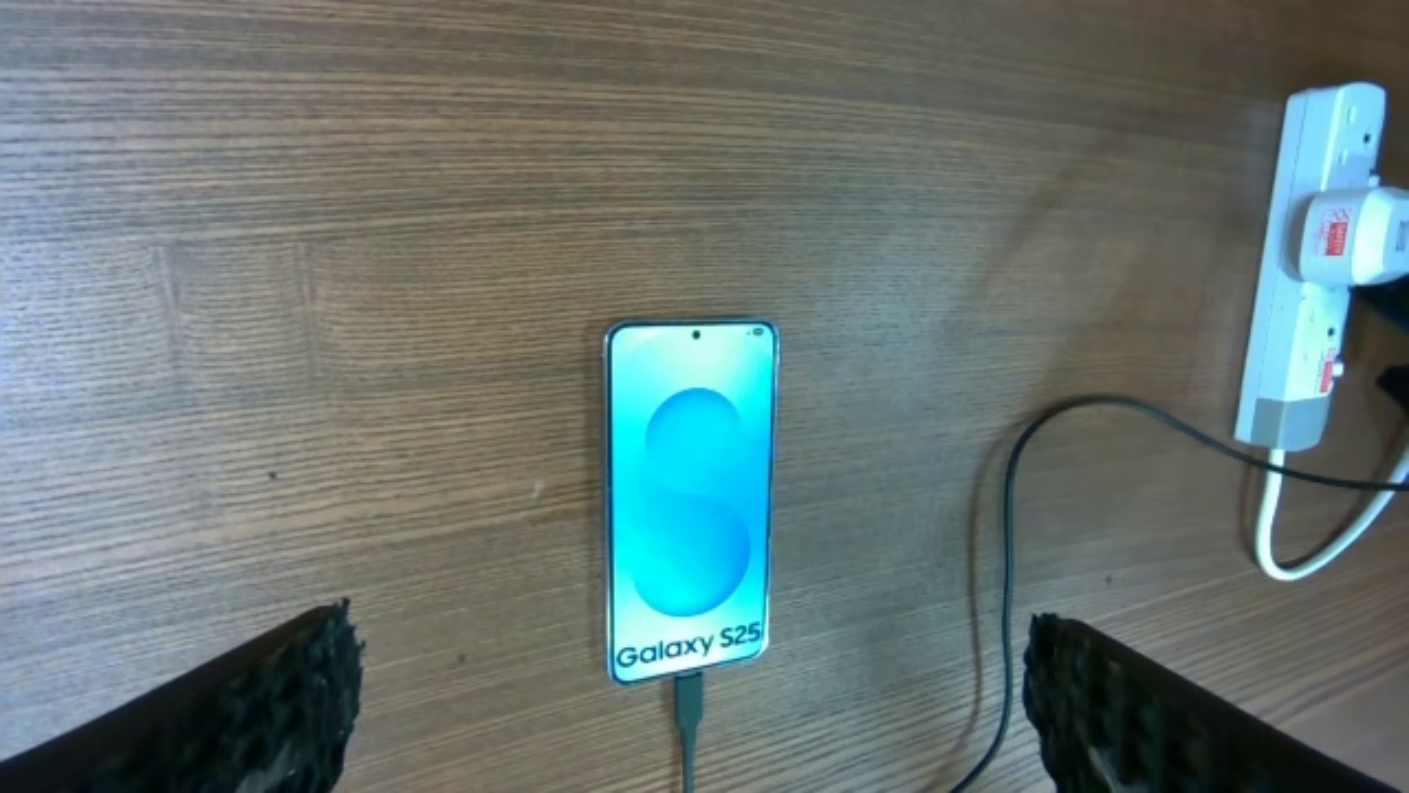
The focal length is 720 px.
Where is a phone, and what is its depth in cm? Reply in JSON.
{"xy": [692, 371], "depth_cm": 27.3}
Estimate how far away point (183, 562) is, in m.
0.223
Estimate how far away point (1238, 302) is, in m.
0.417
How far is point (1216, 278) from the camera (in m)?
0.405
